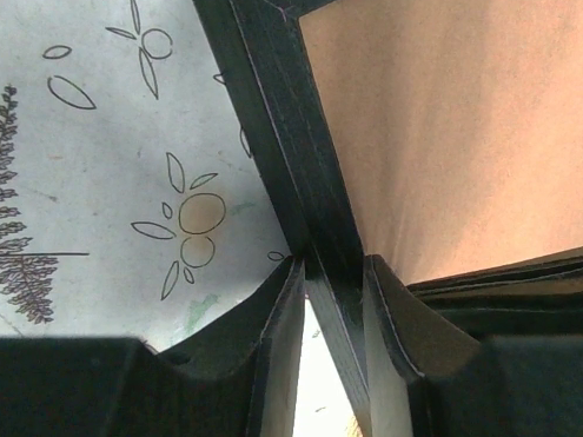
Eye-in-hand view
How far ahead of the fingertips, along the gripper's axis, is the plain brown fibreboard backing board at (523, 65)? (Unit: mm) Roughly is fine.
About 80 millimeters

What's the sideways correction so the jaws line up with the plain brown fibreboard backing board at (523, 65)? (Unit: mm) Roughly is fine.
72 millimeters to the right

